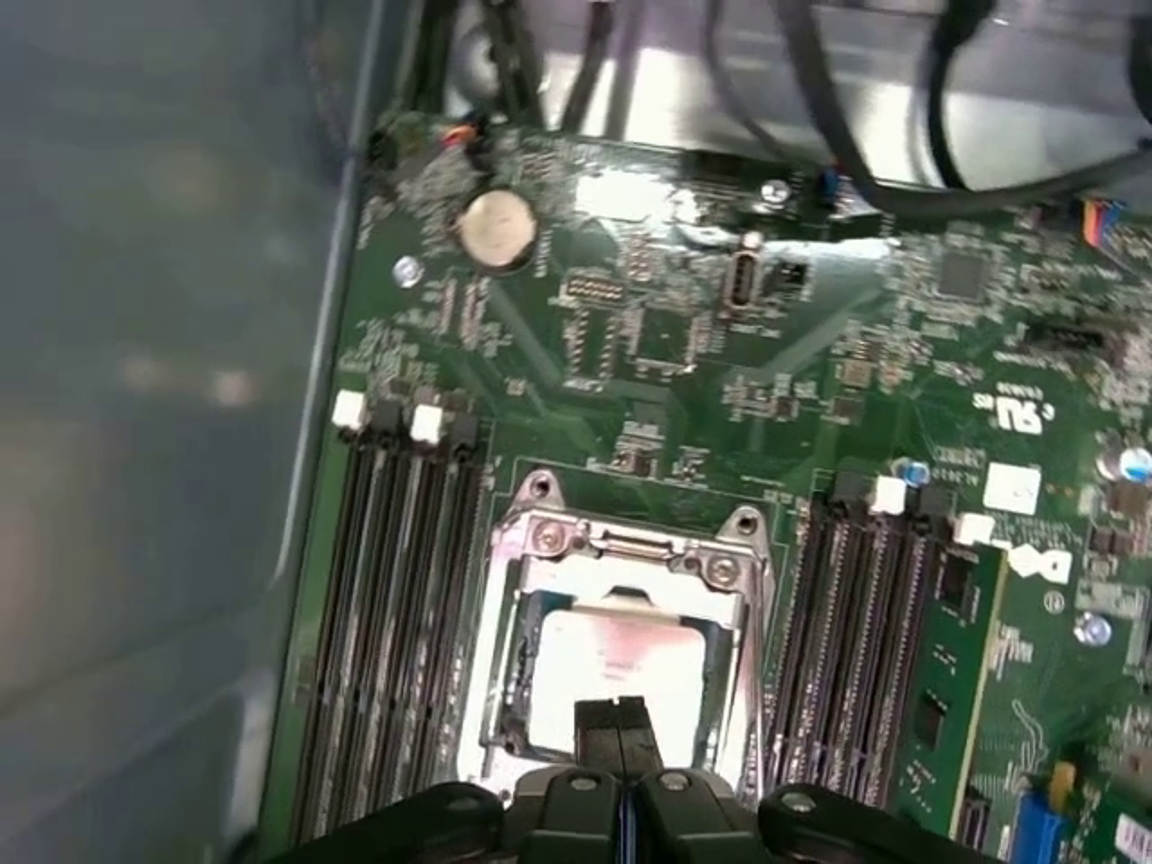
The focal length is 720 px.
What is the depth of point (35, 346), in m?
0.10
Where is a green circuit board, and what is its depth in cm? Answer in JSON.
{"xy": [978, 351], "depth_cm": 18.6}
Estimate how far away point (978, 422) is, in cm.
18.6
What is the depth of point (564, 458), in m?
0.19
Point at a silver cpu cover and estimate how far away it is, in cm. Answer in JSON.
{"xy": [602, 607], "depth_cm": 18.7}
